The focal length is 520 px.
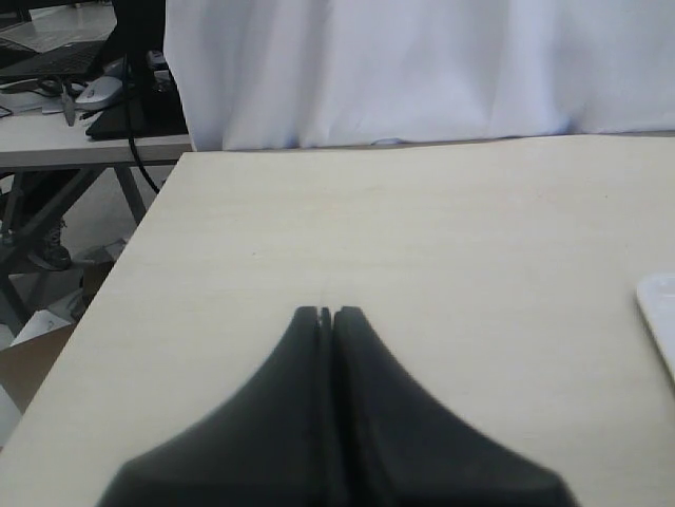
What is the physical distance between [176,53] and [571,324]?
51.6 centimetres

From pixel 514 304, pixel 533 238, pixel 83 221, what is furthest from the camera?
pixel 83 221

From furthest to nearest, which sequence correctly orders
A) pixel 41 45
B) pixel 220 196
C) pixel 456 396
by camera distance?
pixel 41 45 → pixel 220 196 → pixel 456 396

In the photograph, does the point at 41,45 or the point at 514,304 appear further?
the point at 41,45

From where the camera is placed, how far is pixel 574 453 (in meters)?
0.29

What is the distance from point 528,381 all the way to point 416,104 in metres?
0.40

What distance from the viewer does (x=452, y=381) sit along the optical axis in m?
0.34

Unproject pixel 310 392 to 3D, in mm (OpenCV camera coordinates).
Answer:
(-4, 25, 81)

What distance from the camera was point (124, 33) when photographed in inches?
28.87

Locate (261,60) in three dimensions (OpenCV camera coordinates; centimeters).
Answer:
(-9.0, -20.5, 63.1)

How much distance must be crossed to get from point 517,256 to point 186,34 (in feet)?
1.46

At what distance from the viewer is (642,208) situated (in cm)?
50.2

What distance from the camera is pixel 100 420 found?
0.34 m

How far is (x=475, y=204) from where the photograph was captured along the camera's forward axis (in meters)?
0.53

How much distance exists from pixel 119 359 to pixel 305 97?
394mm

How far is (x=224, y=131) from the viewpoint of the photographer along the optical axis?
27.10 inches

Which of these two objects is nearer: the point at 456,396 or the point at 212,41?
the point at 456,396

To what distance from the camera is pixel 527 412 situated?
316mm

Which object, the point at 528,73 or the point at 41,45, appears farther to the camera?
the point at 41,45

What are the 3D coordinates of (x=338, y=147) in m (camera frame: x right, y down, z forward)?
(0.003, -0.109, 0.681)

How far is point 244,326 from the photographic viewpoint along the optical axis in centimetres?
40.6

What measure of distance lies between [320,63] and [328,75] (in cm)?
1.7

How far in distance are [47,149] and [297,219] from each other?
0.47 metres
